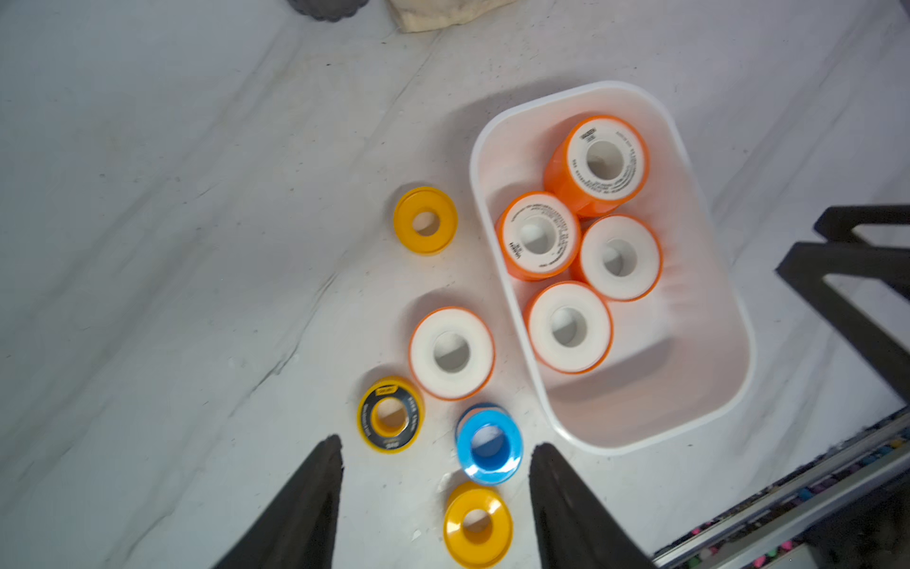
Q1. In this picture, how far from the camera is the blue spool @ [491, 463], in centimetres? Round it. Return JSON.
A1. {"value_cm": 26}

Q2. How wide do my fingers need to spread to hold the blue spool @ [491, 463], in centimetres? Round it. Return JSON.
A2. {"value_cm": 5}

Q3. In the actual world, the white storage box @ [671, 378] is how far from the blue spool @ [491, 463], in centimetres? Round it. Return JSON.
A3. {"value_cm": 17}

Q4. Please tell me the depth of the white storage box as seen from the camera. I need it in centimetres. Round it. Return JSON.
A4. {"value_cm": 28}

